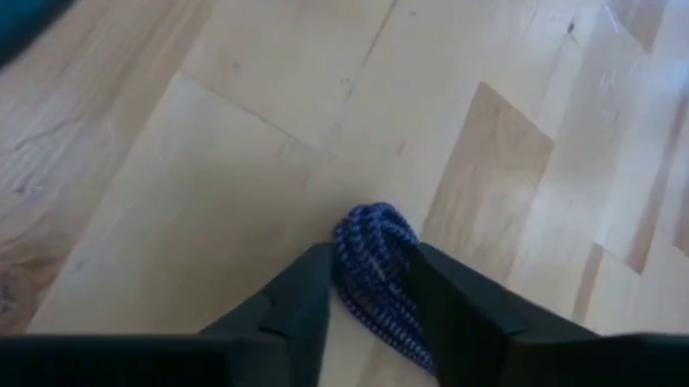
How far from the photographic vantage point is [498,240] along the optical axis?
0.463ft

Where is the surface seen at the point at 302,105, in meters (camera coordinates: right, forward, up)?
(-0.012, 0.106, 0.025)

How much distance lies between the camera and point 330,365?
0.111 metres

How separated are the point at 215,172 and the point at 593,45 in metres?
0.170

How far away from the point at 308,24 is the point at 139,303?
87 millimetres

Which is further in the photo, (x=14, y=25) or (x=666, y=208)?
(x=666, y=208)

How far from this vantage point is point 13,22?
78 mm

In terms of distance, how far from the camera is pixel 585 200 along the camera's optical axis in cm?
16.4

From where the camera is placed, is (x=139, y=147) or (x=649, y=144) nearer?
(x=139, y=147)

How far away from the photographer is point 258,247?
10.1 centimetres

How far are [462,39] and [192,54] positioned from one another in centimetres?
9.0

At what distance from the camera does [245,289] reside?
0.326 feet

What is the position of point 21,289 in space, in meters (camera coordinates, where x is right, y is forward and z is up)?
(-0.070, 0.078, -0.021)

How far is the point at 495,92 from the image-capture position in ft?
0.455

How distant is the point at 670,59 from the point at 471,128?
14.2 cm

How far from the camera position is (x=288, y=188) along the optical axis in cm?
10.5

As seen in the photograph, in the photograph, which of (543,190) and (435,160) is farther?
(543,190)
